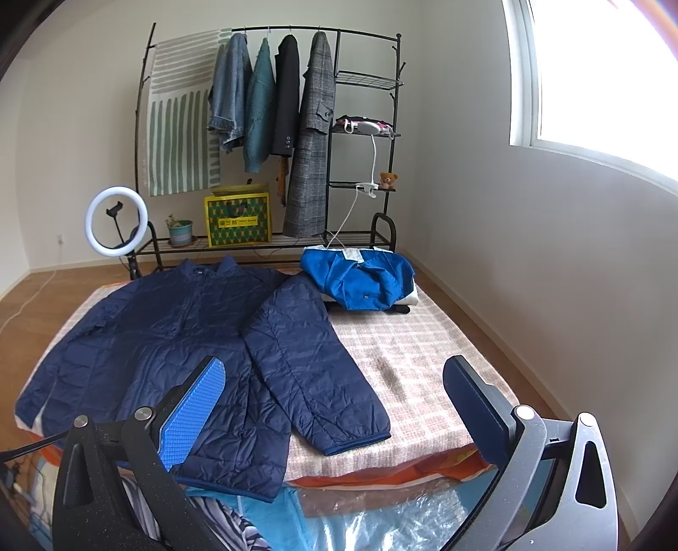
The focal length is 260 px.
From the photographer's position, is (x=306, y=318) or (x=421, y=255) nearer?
(x=306, y=318)

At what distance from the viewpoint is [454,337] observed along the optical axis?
0.59m

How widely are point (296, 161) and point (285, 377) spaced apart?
0.89 meters

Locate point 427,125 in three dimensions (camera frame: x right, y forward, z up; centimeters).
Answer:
(60.3, 140.1, 101.2)

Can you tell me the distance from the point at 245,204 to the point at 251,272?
0.55m

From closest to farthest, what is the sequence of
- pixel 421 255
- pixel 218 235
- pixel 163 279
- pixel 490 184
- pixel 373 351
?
pixel 373 351, pixel 163 279, pixel 490 184, pixel 218 235, pixel 421 255

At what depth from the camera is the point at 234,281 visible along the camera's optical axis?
72.1 cm

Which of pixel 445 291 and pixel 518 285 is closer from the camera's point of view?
pixel 518 285

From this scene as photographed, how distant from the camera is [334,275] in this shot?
0.64 meters

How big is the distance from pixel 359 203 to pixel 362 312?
114.5 cm

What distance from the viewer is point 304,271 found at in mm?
656

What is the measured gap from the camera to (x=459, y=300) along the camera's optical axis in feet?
4.28

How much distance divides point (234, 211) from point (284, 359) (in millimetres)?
938

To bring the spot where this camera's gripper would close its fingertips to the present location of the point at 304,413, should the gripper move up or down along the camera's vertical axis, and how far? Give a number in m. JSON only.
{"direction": "down", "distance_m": 0.163}

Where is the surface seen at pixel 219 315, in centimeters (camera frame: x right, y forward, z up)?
(-27.2, 57.1, -8.0)

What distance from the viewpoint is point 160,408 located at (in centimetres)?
6.5

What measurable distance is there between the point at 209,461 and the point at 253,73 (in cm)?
123.9

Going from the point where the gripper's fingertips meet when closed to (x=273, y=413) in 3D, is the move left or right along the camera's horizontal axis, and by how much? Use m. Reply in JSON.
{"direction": "left", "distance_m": 0.092}

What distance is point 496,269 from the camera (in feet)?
3.37

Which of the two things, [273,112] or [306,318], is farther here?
[273,112]

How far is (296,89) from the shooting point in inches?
33.31

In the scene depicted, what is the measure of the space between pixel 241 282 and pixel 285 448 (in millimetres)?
508

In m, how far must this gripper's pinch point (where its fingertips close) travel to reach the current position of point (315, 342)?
0.40

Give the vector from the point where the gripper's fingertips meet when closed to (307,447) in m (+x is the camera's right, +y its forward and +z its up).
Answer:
(-0.039, 0.187, -0.199)

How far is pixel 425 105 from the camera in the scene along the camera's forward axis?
1374mm

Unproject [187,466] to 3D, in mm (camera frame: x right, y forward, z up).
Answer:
(-202, 248, -252)

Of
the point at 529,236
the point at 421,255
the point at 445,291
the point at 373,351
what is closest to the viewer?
the point at 373,351
